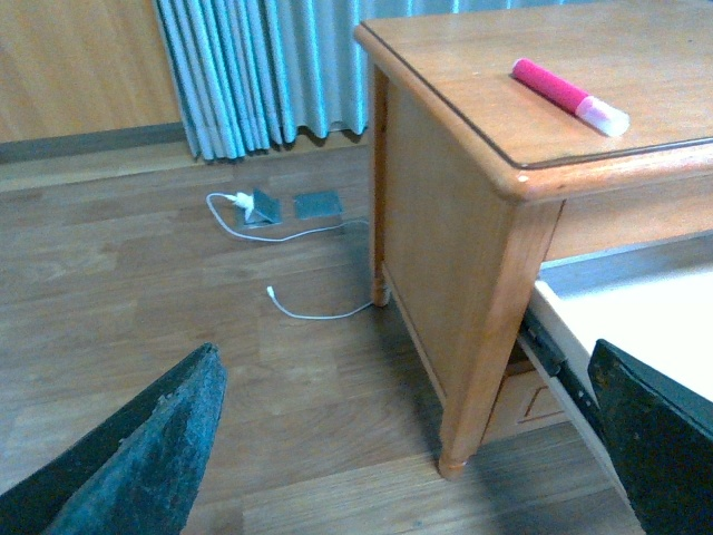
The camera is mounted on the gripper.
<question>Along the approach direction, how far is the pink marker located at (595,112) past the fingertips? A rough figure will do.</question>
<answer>The pink marker located at (595,112) is 0.25 m ahead.</answer>
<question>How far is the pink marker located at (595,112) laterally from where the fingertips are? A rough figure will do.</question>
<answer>Just about 0.16 m right.</answer>
